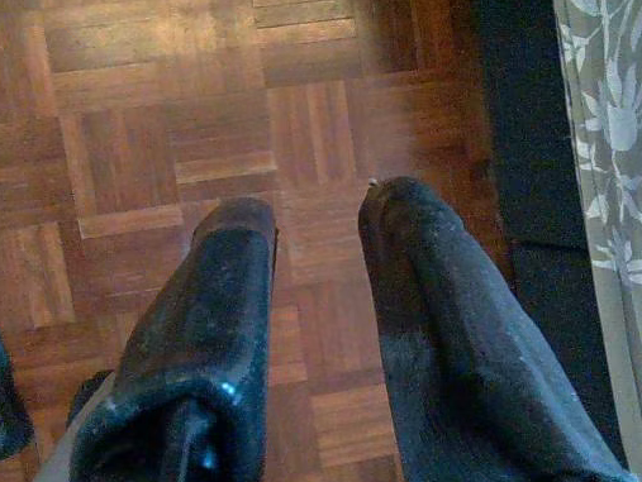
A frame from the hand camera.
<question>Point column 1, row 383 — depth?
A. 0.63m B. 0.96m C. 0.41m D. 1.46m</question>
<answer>A</answer>
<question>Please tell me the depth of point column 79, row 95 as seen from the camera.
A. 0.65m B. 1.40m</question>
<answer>A</answer>
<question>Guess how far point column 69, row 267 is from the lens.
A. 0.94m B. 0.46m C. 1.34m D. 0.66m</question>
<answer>D</answer>
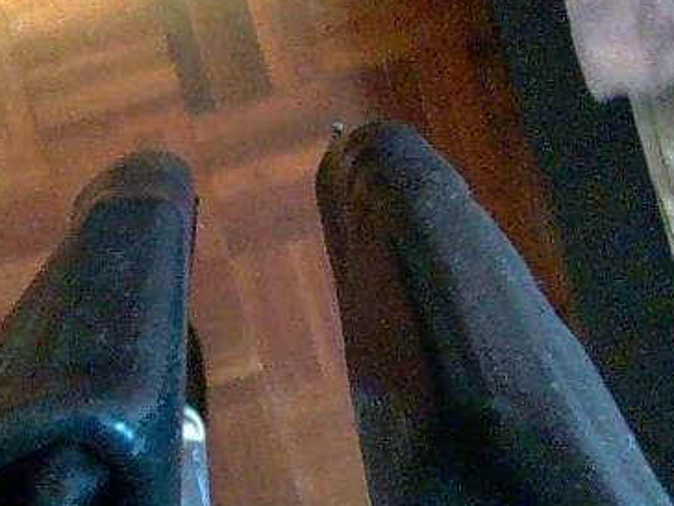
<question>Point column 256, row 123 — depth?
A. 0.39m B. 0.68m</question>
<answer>B</answer>
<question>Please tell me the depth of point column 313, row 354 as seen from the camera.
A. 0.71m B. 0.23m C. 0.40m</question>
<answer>A</answer>
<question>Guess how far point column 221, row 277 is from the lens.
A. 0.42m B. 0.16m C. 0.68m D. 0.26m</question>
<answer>C</answer>
